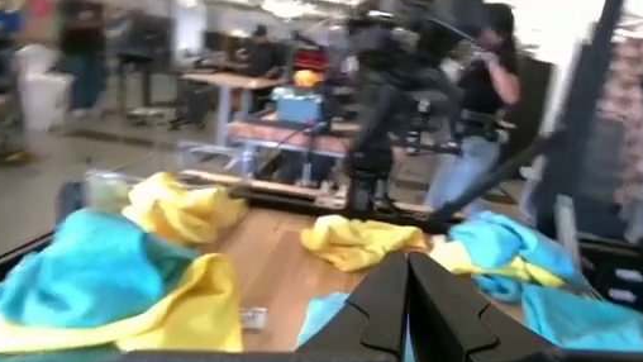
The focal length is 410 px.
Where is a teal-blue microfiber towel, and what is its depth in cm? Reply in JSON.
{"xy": [106, 271], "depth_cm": 33.7}
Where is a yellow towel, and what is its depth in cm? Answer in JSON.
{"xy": [351, 242], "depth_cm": 61.5}
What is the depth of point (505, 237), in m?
0.561
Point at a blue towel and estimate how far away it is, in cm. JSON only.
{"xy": [494, 239], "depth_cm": 56.1}
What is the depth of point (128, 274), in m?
0.339
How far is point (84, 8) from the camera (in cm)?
432.9
